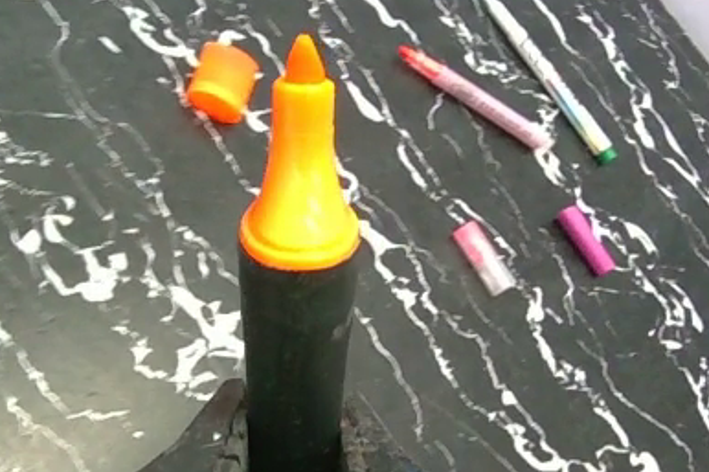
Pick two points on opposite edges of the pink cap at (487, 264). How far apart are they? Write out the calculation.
Physical size ≈ 4.1 cm
Opposite edges: (461, 224), (506, 291)
Size in pixels = √((506 - 461)² + (291 - 224)²) = 81 px
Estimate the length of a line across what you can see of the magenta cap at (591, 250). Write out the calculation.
Physical size ≈ 4.4 cm
Opposite edges: (564, 207), (606, 274)
Size in pixels = √((606 - 564)² + (274 - 207)²) = 79 px
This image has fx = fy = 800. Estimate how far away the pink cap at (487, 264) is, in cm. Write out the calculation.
Distance from the camera = focal length · physical size / size in pixels = 800 · 4.1 / 81 = 40.5 cm
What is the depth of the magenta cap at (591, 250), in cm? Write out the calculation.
Distance from the camera = focal length · physical size / size in pixels = 800 · 4.4 / 79 = 44.6 cm
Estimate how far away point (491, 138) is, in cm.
45.2
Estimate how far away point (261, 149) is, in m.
0.371
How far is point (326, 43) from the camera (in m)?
0.420
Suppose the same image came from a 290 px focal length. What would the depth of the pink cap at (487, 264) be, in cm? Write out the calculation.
Distance from the camera = focal length · physical size / size in pixels = 290 · 4.1 / 81 = 14.7 cm
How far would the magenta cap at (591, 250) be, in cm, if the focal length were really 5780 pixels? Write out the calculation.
Distance from the camera = focal length · physical size / size in pixels = 5780 · 4.4 / 79 = 321.9 cm
